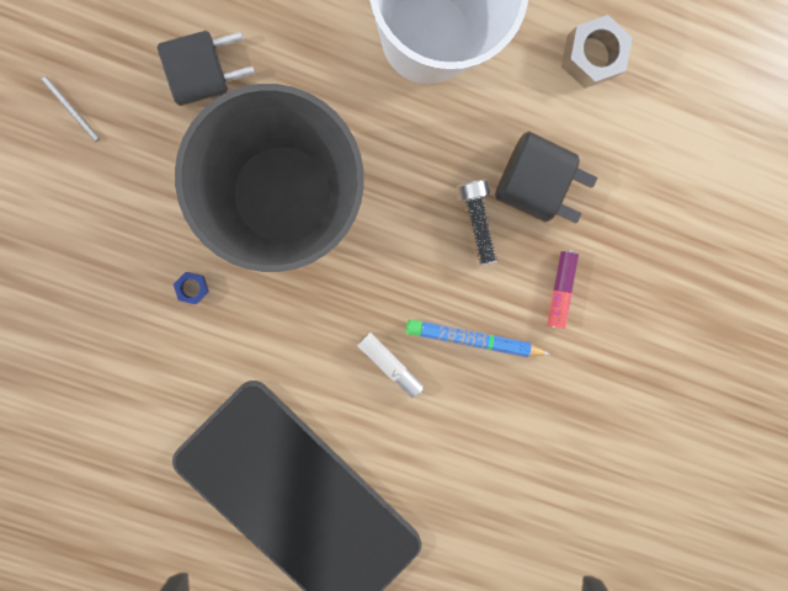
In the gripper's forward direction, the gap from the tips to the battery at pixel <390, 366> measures 27.2 centimetres.
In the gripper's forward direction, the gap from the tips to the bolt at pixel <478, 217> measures 29.3 centimetres.
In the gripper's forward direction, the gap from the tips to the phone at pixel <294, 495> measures 25.2 centimetres.
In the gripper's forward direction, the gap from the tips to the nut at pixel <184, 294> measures 27.8 centimetres.
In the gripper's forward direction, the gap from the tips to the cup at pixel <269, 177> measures 29.8 centimetres.
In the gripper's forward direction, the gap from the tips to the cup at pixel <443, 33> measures 32.6 centimetres.
